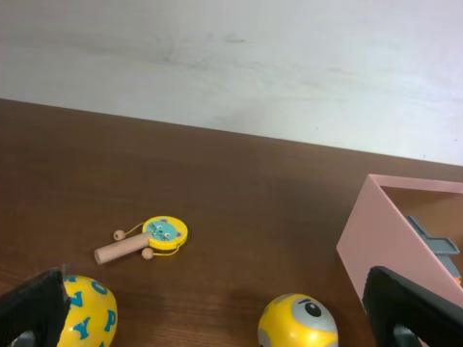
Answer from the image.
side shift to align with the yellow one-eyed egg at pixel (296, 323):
Right by 54 mm
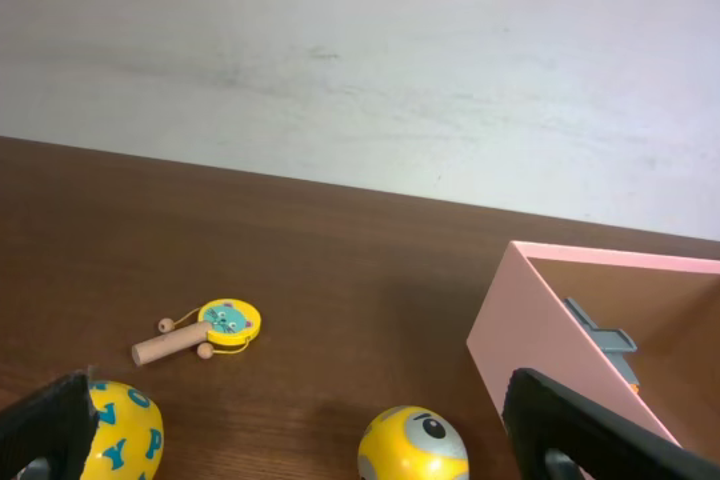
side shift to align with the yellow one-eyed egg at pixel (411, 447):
Right by 54 mm
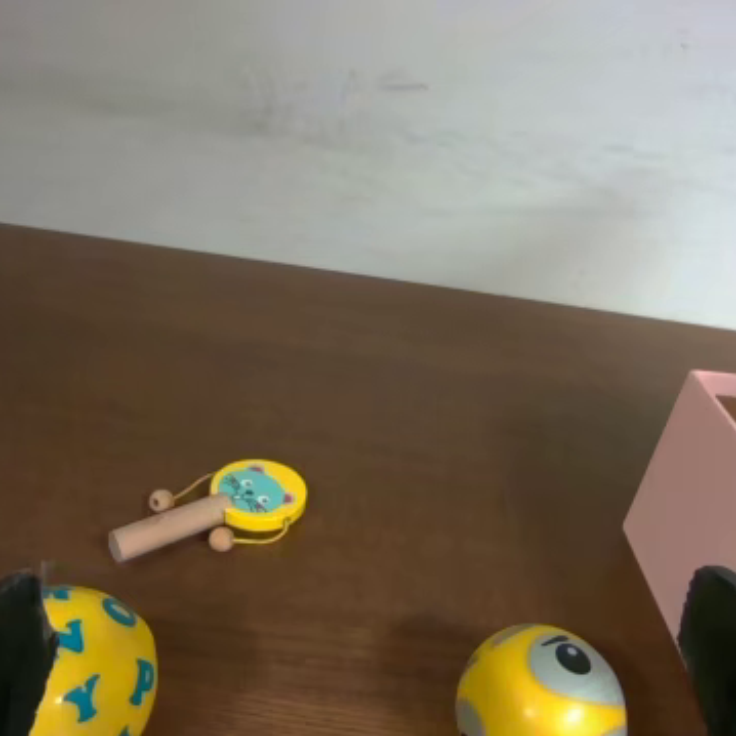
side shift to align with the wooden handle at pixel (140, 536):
Left by 105 mm
